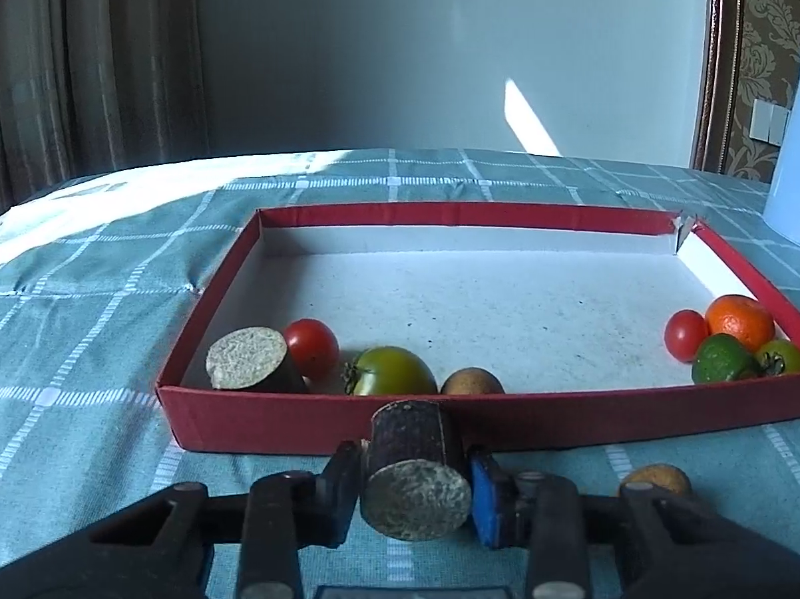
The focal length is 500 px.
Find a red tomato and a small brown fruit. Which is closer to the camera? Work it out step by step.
Red tomato: at (312, 348), depth ≈ 20.6 cm
Small brown fruit: at (470, 382), depth ≈ 18.3 cm
Compare the depths: 18.3 < 20.6
Closer: small brown fruit
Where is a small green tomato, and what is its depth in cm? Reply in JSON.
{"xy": [781, 357], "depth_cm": 18.5}
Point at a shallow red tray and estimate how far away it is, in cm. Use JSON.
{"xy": [561, 423], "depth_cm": 17.3}
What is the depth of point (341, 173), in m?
0.505
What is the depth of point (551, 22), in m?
0.876
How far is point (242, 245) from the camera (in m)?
0.275
